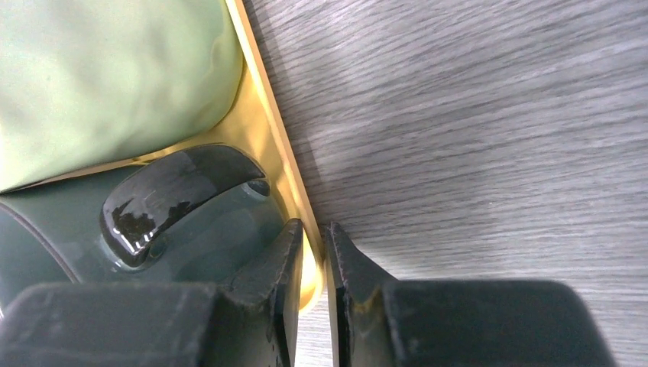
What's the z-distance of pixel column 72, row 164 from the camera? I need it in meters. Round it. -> approximately 0.09 m
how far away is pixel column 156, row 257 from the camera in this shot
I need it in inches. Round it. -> approximately 3 in
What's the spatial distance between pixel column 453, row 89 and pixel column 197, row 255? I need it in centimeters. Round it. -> approximately 10 cm
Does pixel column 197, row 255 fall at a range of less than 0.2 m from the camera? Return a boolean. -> true
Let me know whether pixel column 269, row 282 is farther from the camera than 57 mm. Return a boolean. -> true
